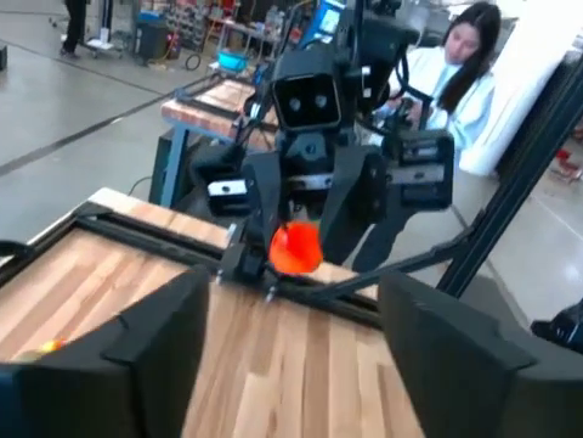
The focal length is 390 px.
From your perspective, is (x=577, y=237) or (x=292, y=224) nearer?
(x=292, y=224)

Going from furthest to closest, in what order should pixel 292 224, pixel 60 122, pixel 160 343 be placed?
pixel 60 122
pixel 292 224
pixel 160 343

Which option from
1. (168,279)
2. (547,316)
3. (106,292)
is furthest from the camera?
(547,316)

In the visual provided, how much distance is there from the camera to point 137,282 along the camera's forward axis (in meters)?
0.688

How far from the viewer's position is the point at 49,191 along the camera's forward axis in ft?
7.578

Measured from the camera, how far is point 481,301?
2781mm

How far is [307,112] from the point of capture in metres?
0.282

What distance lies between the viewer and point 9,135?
273.4 centimetres

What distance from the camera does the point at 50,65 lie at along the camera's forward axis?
440.5 cm

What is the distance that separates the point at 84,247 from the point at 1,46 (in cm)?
455.5

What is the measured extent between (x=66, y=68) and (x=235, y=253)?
4.842m

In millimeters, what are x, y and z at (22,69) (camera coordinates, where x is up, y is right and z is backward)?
(1595, -2878, -3948)

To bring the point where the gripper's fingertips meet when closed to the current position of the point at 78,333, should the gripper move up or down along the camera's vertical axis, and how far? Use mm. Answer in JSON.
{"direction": "down", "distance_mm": 150}

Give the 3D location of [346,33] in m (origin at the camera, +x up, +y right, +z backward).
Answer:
(0.145, 0.042, -0.312)

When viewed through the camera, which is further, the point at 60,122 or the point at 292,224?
the point at 60,122

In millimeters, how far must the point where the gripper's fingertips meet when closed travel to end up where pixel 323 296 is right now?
689

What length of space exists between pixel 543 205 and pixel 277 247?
20.365 ft

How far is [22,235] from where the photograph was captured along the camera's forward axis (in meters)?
1.907

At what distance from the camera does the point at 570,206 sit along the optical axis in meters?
5.631

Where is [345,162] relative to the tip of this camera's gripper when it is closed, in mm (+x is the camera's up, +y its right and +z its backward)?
(56, 34, -147)

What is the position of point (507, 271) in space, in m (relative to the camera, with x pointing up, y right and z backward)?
(-0.430, 1.741, -3.334)

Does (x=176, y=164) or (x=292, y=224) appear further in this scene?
(x=176, y=164)

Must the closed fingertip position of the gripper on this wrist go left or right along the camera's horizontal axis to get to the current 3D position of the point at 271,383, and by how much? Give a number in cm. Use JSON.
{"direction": "left", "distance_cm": 3.2}

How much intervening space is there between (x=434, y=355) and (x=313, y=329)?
0.681 m

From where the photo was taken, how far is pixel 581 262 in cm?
406.0

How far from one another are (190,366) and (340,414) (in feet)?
1.895

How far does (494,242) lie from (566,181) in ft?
21.477
